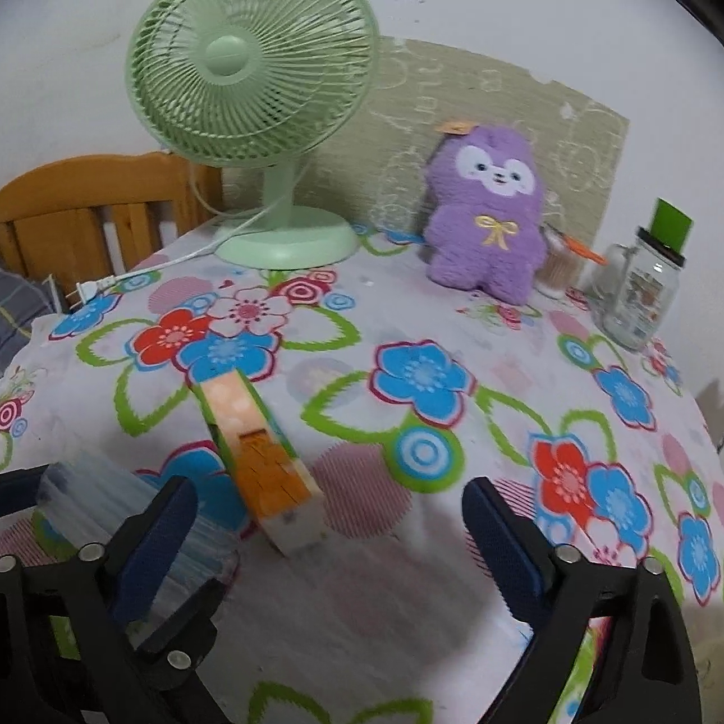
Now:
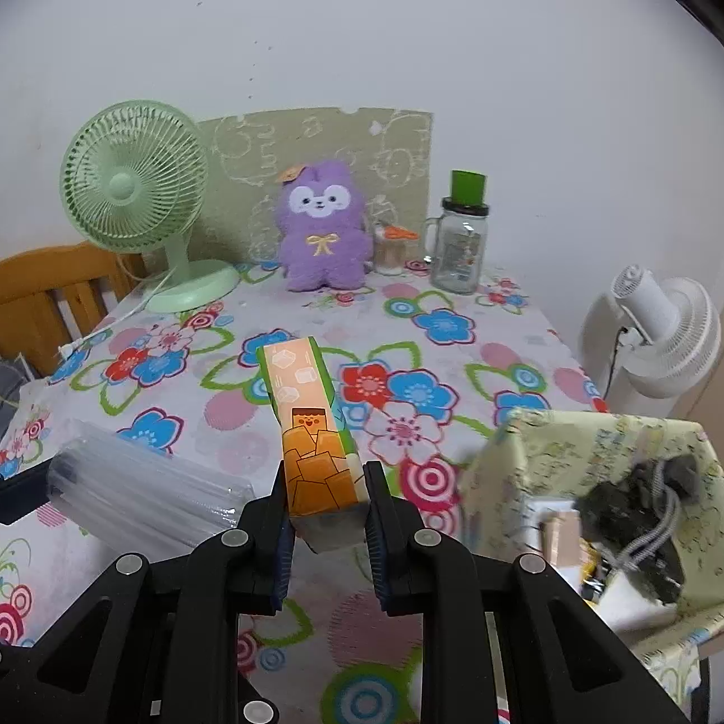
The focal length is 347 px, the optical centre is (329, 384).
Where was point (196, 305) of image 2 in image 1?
[294, 265]
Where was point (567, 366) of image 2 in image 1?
[719, 481]
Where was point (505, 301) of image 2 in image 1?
[665, 373]
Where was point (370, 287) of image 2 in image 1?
[534, 308]
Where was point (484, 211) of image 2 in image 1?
[680, 260]
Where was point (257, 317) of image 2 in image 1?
[392, 310]
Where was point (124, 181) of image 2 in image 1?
[234, 47]
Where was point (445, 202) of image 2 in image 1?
[643, 233]
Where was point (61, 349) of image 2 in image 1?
[80, 287]
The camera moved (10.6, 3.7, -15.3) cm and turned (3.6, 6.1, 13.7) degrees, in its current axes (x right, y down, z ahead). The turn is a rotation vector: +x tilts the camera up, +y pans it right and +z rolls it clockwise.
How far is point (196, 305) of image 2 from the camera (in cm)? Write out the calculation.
Same point in image 1: (294, 265)
Lens distortion: too large to triangulate
Estimated depth ≈ 48.8 cm
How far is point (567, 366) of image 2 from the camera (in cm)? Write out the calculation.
Same point in image 1: (719, 481)
Lens distortion: too large to triangulate
Estimated depth ≈ 35.7 cm
